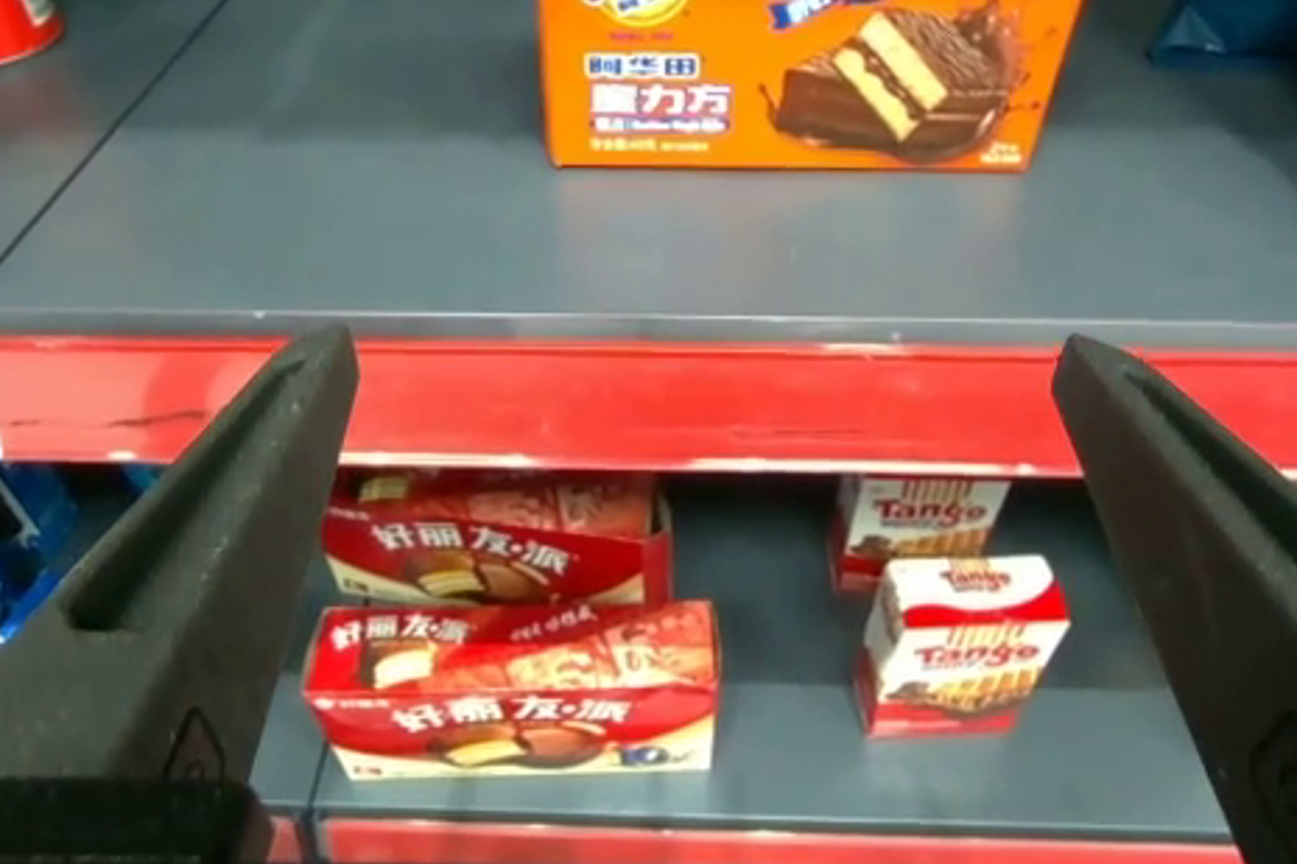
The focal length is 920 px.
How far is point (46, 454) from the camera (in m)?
0.302
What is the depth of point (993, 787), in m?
0.581
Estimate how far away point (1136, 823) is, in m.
0.564
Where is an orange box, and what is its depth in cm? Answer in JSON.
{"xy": [798, 26], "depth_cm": 30.3}
